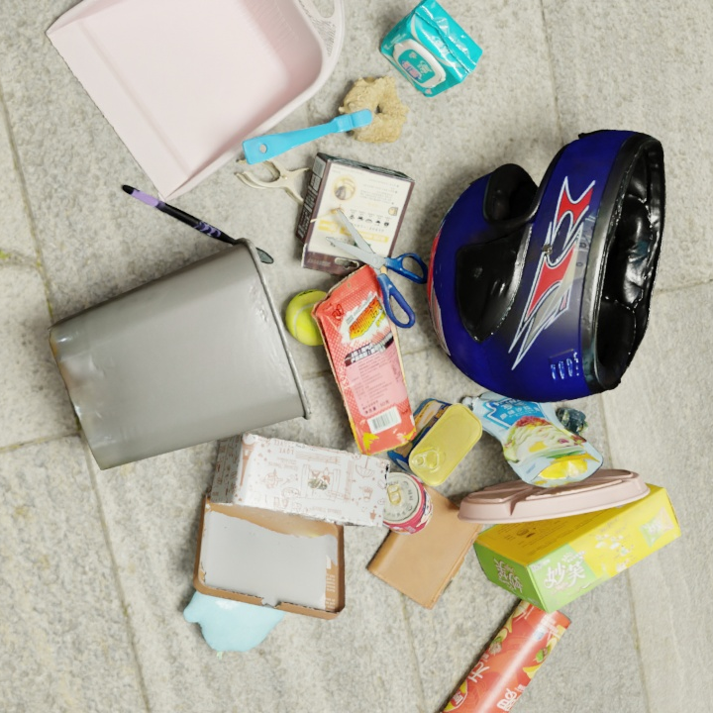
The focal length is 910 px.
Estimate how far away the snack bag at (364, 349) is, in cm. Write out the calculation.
Opposite edges: (341, 280), (396, 448)
Physical size ~ 20.6 cm
Size in the image = sqrt((396 - 341)**2 + (448 - 280)**2) = 177 px
Depth = focal length * physical size / size in the image = 910 * 20.6 / 177 = 105.9 cm
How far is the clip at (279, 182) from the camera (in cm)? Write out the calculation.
Opposite edges: (234, 173), (296, 186)
Physical size ~ 7.4 cm
Size in the image = sqrt((296 - 234)**2 + (186 - 173)**2) = 63 px
Depth = focal length * physical size / size in the image = 910 * 7.4 / 63 = 106.9 cm
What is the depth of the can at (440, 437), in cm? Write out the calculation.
Opposite edges: (461, 403), (412, 474)
Physical size ~ 10.5 cm
Size in the image = sqrt((461 - 412)**2 + (474 - 403)**2) = 86 px
Depth = focal length * physical size / size in the image = 910 * 10.5 / 86 = 111.1 cm
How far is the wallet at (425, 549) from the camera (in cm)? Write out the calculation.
Opposite edges: (455, 505), (396, 589)
Physical size ~ 13.1 cm
Size in the image = sqrt((455 - 396)**2 + (589 - 505)**2) = 103 px
Depth = focal length * physical size / size in the image = 910 * 13.1 / 103 = 115.7 cm
